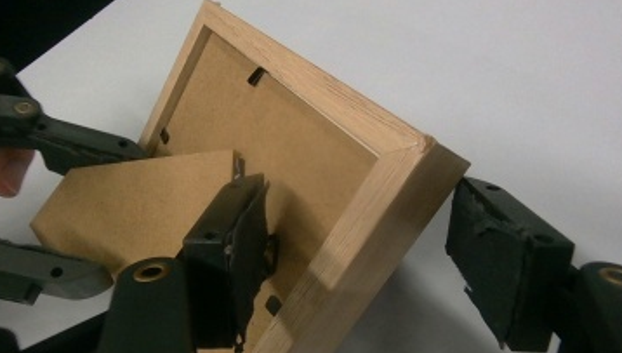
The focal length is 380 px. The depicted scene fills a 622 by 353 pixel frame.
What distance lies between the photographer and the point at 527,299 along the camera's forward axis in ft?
0.22

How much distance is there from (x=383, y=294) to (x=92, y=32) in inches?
15.86

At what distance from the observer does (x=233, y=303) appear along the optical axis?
0.07 metres

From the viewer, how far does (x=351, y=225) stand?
7.7cm

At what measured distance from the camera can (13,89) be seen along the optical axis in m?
0.15

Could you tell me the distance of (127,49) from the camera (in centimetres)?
34.0

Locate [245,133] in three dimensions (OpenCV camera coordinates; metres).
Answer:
(-0.022, -0.014, 0.127)

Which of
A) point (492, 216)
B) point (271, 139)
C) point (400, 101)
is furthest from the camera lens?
point (400, 101)

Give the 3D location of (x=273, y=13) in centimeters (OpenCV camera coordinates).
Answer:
(-2.8, -12.2, 28.6)

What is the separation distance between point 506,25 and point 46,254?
0.22 meters

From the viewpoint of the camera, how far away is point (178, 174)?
127mm

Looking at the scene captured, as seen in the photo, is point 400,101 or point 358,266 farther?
point 400,101

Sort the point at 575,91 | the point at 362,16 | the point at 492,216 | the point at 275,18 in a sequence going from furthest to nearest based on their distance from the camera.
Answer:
the point at 275,18
the point at 362,16
the point at 575,91
the point at 492,216

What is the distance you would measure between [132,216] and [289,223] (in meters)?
0.07

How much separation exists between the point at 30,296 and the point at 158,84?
20.2 cm

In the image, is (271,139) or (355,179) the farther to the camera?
(271,139)

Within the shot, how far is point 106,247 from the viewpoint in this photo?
0.432ft

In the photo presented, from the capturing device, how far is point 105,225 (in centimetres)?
13.4

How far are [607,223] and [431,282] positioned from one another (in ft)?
0.21

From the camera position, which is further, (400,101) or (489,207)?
(400,101)

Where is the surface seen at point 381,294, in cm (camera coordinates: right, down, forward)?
(2.7, 4.5, 14.2)

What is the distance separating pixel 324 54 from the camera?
236 millimetres
